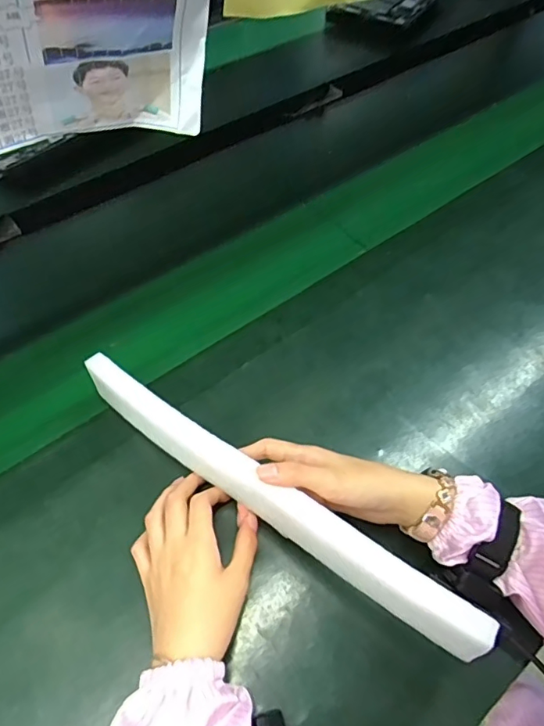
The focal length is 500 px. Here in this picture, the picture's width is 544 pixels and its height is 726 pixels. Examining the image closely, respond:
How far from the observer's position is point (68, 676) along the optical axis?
366 millimetres

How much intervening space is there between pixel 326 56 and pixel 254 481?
0.977m

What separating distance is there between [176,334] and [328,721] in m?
0.368

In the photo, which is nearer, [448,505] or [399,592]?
[399,592]

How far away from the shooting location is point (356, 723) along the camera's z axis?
1.171 feet

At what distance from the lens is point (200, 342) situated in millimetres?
531

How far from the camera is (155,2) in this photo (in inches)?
10.36

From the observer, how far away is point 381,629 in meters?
0.392

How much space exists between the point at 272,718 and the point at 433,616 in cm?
13.4

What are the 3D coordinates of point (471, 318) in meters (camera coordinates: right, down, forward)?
(0.227, -0.050, 0.566)

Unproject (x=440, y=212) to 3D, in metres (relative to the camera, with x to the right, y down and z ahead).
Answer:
(0.226, -0.201, 0.665)

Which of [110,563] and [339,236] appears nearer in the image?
[110,563]

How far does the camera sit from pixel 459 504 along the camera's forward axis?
38.0 cm

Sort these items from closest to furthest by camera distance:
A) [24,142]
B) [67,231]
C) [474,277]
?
1. [24,142]
2. [474,277]
3. [67,231]

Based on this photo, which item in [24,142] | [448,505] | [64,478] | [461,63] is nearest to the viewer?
[24,142]

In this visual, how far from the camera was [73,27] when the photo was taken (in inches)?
10.12

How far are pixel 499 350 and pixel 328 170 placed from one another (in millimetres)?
511

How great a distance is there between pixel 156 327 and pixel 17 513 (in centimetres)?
22.2

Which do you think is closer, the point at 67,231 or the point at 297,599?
the point at 297,599

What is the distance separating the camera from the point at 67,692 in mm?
361

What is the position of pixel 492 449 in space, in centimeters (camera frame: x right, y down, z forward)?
(21.4, 8.4, 48.1)

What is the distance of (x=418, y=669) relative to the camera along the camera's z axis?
377 mm

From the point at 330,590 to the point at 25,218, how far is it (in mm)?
569
